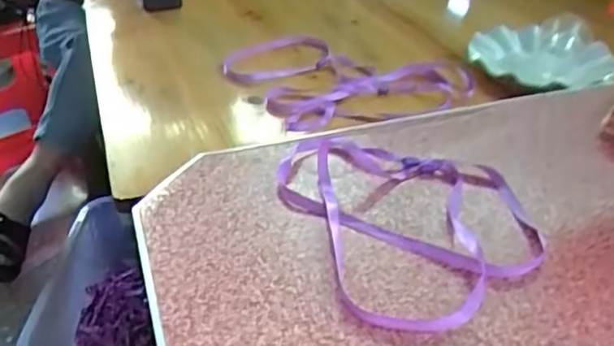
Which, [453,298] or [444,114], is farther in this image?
[444,114]

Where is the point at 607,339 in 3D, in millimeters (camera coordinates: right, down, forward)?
(183, 101, 372)

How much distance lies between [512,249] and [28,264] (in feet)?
4.53

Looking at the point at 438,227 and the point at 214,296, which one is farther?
the point at 438,227

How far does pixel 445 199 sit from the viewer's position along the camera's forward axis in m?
0.49

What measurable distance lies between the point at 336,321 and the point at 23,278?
1338mm

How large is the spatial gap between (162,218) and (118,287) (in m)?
0.79

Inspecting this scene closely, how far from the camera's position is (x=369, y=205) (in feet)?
1.61

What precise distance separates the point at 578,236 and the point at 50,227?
1359 mm

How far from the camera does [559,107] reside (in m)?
0.63

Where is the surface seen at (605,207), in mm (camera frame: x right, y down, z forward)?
(236, 27, 484)

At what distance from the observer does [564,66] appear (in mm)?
720

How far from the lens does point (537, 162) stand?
0.54 m

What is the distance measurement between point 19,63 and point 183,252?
153.8 centimetres

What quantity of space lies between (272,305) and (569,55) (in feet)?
1.69

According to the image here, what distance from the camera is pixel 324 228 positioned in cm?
46.4

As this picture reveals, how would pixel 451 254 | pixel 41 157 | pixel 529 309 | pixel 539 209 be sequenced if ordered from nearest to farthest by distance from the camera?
pixel 529 309
pixel 451 254
pixel 539 209
pixel 41 157

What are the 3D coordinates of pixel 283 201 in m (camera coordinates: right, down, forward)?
(-0.019, 0.023, 0.489)

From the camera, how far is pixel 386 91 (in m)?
0.68

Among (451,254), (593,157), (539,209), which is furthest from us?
(593,157)

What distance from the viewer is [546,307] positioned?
1.293 feet

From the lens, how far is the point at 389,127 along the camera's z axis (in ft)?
1.85

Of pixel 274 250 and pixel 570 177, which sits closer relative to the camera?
pixel 274 250
